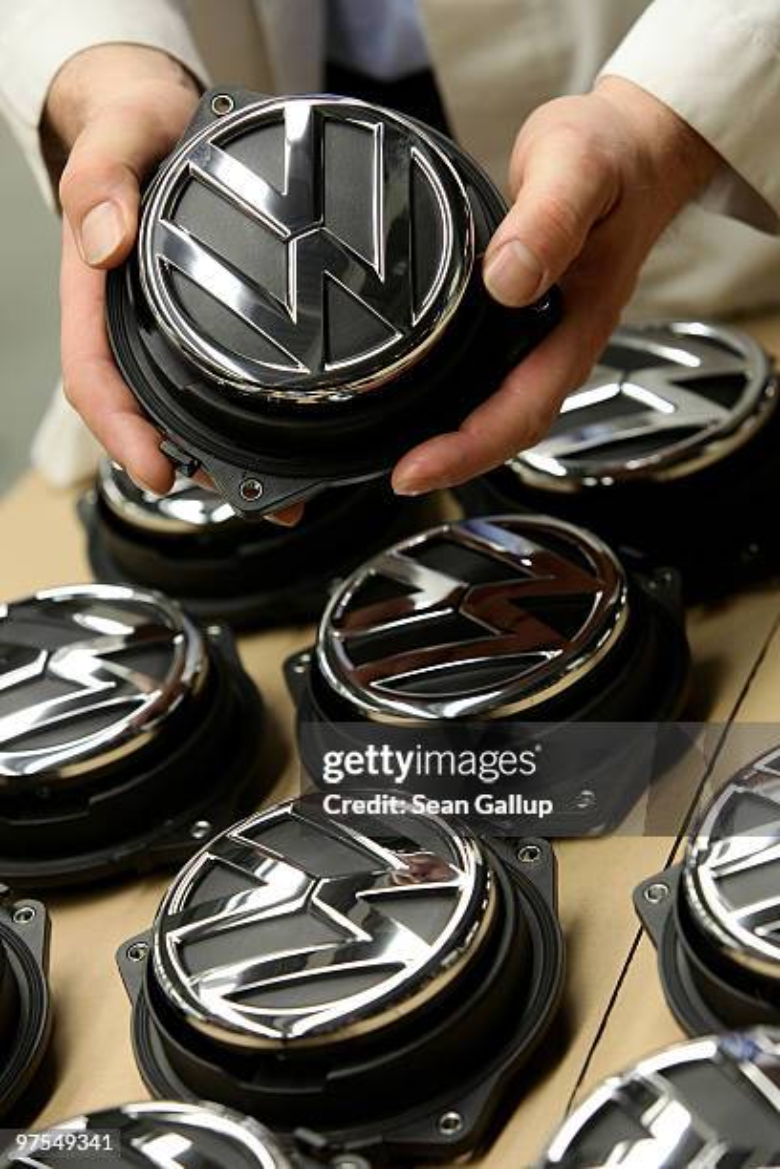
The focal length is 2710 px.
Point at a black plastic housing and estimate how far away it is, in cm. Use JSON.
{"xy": [329, 425], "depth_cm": 83.7}
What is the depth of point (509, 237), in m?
0.83
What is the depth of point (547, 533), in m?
0.93
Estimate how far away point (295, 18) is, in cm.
118.0
